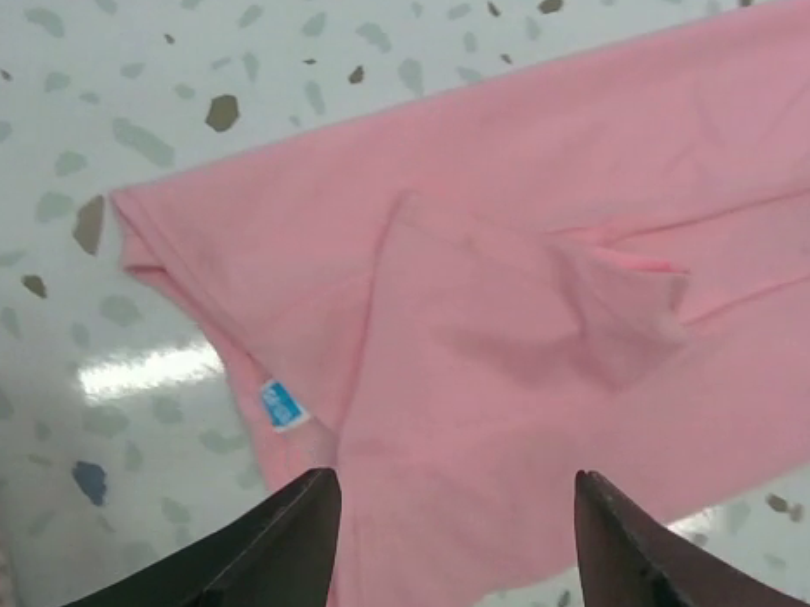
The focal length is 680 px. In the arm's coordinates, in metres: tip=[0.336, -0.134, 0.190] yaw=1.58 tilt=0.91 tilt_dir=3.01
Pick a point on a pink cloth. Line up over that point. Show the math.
Pink cloth: pixel (675, 261)
Where the gripper would land: (400, 442)
Gap right in the image: about 0.146 m
Gap up in the image: about 0.096 m
Image right, in the arm's axes = (cos(yaw), sin(yaw)) = (cos(1.58), sin(1.58)) = (-0.009, 1.000)
Image up, in the arm's axes = (-sin(yaw), cos(yaw)) = (-1.000, -0.009)
Move = gap right * image right + gap up * image up = 0.146 * (-0.009, 1.000) + 0.096 * (-1.000, -0.009) = (-0.097, 0.145) m
Goal = tip + move = (0.336, -0.134) + (-0.097, 0.145) = (0.239, 0.011) m
Length of the move = sqrt((-0.097)^2 + 0.145^2) = 0.174 m
Lined up before moving (within 0.02 m)? 0.174 >= 0.02, so no
